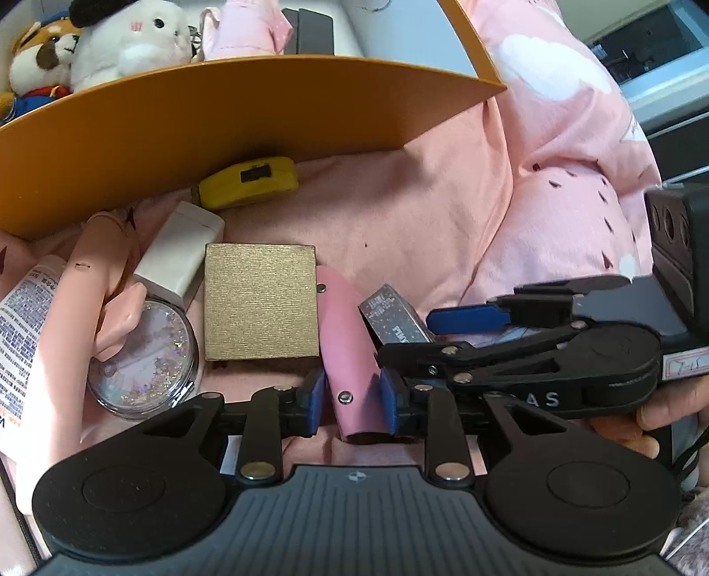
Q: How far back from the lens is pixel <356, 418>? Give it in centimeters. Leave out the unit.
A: 13.1
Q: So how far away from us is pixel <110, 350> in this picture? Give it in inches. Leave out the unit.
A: 4.9
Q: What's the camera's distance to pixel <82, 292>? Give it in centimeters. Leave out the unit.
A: 11.5
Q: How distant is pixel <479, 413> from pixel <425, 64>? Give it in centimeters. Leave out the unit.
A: 24.4
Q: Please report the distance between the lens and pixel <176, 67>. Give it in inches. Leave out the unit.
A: 2.9
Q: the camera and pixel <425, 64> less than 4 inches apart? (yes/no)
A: No.
